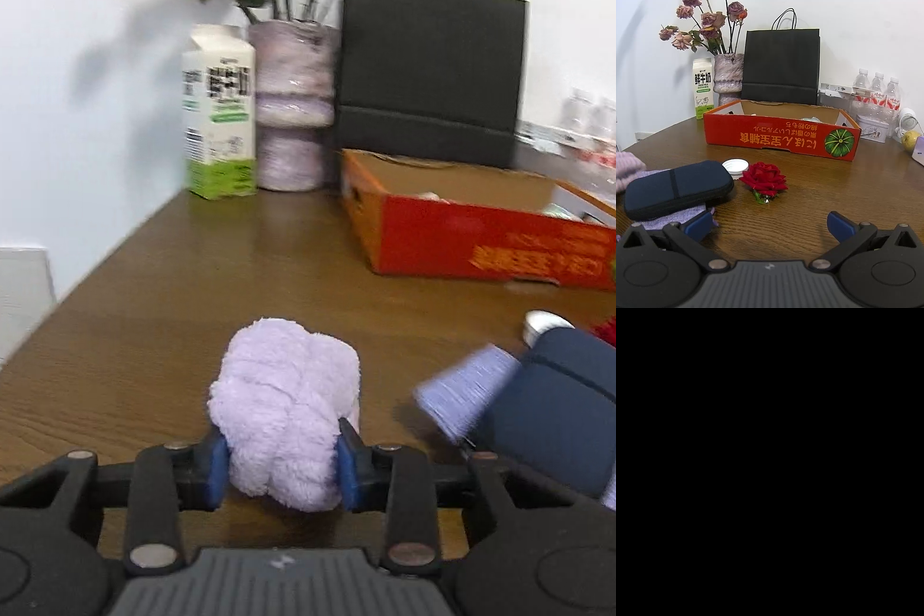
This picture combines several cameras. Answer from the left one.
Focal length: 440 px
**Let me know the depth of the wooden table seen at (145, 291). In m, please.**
Roughly 0.329 m.

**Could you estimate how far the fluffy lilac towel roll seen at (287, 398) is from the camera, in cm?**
Roughly 13.1 cm.

